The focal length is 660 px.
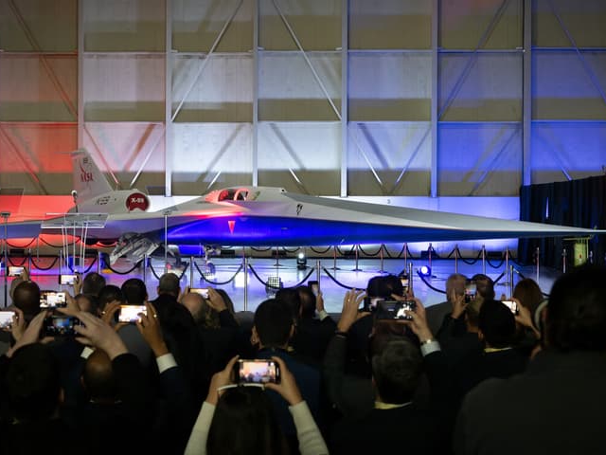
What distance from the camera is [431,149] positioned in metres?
23.2

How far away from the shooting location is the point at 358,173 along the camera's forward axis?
23.7m

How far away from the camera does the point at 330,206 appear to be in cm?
1431

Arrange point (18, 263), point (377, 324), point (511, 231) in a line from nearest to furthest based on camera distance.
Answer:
point (377, 324)
point (511, 231)
point (18, 263)

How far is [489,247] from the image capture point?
2363 cm

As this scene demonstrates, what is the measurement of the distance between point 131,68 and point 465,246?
1375 cm

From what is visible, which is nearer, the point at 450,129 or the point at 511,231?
the point at 511,231

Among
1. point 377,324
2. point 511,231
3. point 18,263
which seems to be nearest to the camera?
point 377,324

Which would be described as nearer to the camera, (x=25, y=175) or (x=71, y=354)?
(x=71, y=354)

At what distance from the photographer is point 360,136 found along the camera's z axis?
77.2 ft

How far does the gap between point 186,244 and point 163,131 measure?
875 centimetres

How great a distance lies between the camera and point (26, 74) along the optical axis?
24.0 meters

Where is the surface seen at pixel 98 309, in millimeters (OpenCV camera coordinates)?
(-1805, 721, 5784)

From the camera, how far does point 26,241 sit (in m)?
24.3

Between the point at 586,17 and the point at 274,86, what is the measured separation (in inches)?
443

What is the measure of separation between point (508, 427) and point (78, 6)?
82.6 feet

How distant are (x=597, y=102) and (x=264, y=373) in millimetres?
23430

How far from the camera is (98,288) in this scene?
25.3 ft

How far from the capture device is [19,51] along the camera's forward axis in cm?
2392

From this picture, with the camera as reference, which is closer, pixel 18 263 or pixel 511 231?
pixel 511 231

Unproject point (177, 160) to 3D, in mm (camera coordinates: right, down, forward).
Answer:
(-4581, -2437, 23975)

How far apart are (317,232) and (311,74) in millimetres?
10637

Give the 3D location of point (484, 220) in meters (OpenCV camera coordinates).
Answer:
(3.58, -0.14, 12.96)
